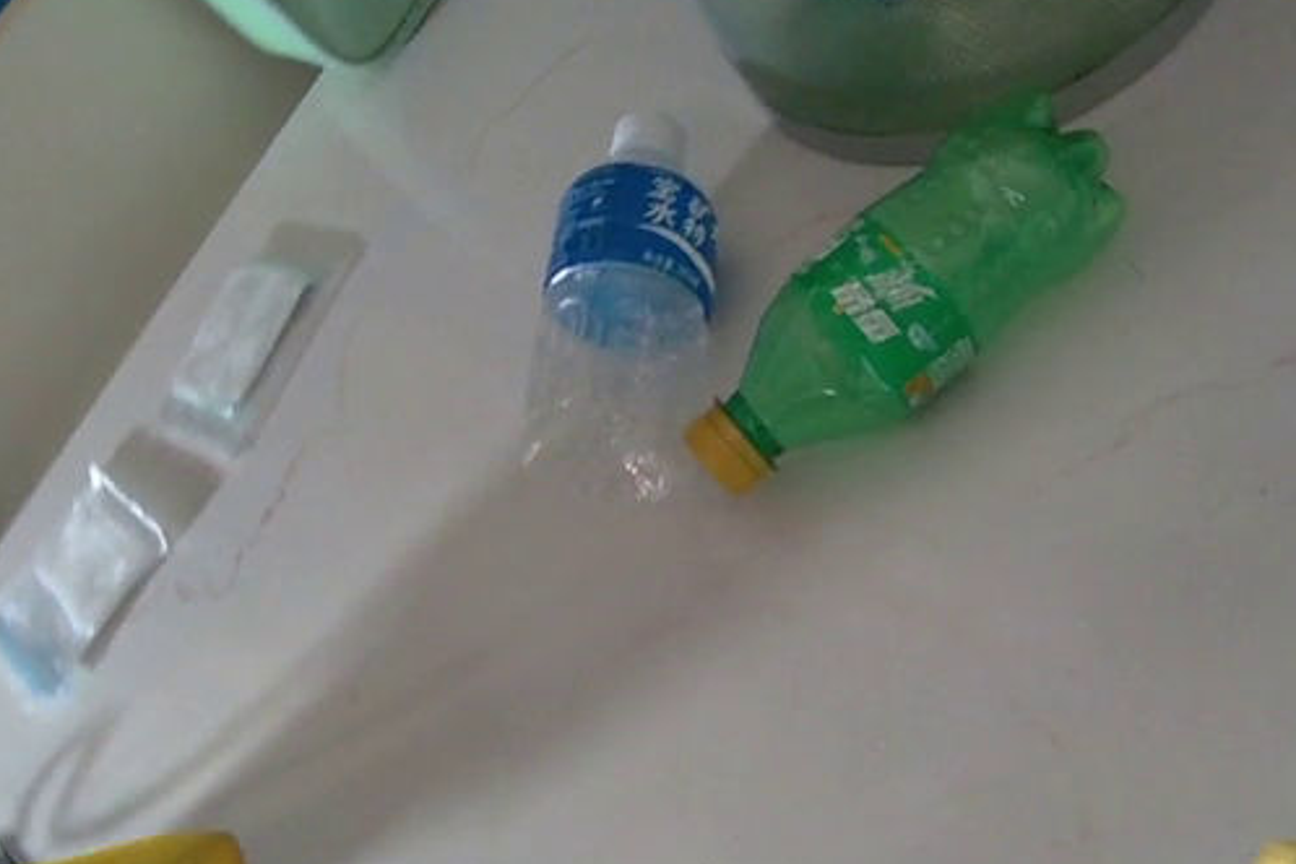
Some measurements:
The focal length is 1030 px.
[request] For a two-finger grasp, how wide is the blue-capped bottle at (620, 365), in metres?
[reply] 0.061 m.
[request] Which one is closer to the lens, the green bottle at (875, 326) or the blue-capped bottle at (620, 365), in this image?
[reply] The green bottle.
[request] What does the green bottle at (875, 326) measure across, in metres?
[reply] 0.057 m.
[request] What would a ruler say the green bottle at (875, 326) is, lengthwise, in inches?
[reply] 6.3 in.
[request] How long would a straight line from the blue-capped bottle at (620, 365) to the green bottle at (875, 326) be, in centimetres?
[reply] 9.9 cm.
